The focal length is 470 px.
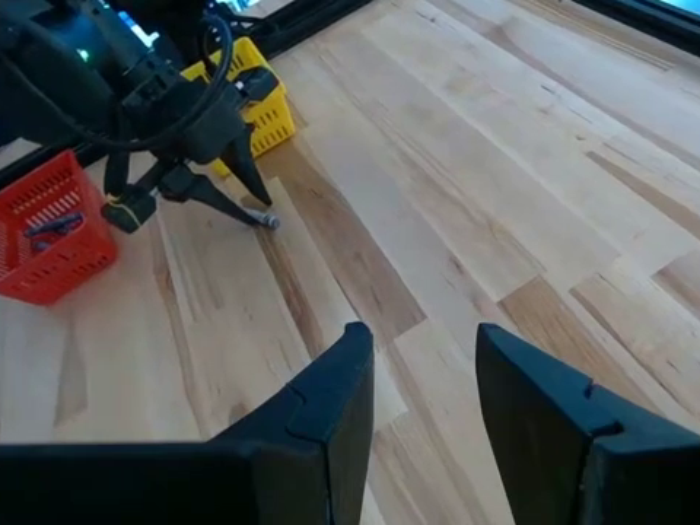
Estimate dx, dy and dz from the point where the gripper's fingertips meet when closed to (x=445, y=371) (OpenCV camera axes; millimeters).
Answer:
(44, 53, 201)

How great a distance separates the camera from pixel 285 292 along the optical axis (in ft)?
1.300

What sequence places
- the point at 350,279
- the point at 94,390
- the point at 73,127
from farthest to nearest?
the point at 94,390, the point at 350,279, the point at 73,127

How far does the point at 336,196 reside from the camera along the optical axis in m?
0.440

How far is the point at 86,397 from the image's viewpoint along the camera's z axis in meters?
0.408

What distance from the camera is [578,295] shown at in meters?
0.304

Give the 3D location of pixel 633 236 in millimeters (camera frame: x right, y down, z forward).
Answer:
(197, -18, 313)

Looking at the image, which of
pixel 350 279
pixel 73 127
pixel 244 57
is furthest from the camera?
pixel 244 57

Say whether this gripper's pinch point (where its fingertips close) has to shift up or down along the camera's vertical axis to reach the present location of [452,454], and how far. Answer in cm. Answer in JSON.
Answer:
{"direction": "down", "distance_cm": 9.6}

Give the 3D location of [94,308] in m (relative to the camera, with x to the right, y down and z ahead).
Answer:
(-0.242, 0.044, 0.468)

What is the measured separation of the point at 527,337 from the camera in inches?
11.86

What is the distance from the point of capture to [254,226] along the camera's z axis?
0.455 m

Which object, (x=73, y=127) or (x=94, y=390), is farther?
(x=94, y=390)

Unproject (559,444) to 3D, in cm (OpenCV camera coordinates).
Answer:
(3.0, 2.6, 6.4)

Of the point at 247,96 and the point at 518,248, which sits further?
the point at 247,96

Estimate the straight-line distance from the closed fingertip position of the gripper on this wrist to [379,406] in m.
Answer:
0.217

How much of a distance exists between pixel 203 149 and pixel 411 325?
0.199 meters

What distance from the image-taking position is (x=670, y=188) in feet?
1.061

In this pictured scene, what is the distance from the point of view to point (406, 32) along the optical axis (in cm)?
55.7

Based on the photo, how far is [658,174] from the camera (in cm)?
33.3

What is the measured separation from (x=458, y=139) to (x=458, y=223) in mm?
98

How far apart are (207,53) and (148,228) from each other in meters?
0.226

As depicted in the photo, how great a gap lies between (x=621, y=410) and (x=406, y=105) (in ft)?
1.488

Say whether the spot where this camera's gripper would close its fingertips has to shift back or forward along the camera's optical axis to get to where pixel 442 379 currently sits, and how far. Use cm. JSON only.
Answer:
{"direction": "forward", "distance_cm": 19.8}

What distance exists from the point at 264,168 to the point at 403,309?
9.48 inches

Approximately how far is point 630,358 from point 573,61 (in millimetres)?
298

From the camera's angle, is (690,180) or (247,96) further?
(247,96)
